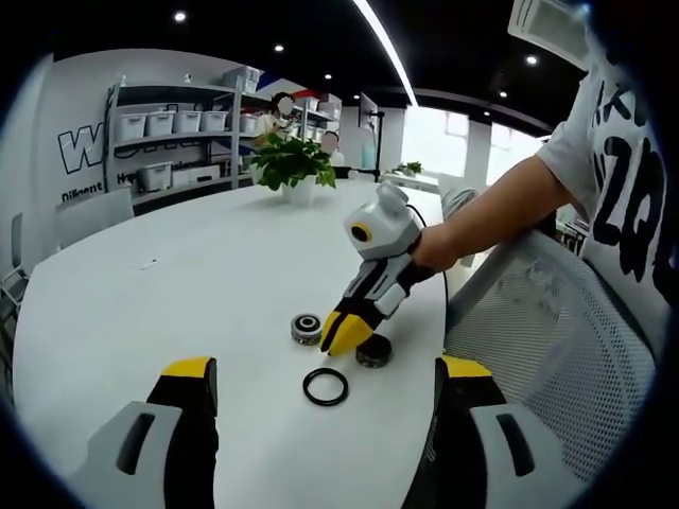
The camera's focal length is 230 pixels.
Input: Work out how far point 360,440 is from the camera's viewpoint. (in centimeters) Round it.
Output: 15 centimeters
Input: Is point 177,171 more than 80 centimeters from where the picture was taken? True or false?
Output: true
Input: Compare the depth of point 407,108 and point 264,177. Which is farther?
Output: point 407,108
Input: What's the depth of point 151,183 in this frame in centimeters? Round it.
Output: 154 centimeters
Input: Report the point-to-point distance between point 177,171 and point 521,327. (in centimeters) Round it.
Output: 275 centimeters
Input: Range to point 521,327 in centimeters? Round it.
Output: 18 centimeters
Input: What depth would a depth sensor at the camera report for point 437,94 in centimeters? Round it.
Output: 354 centimeters
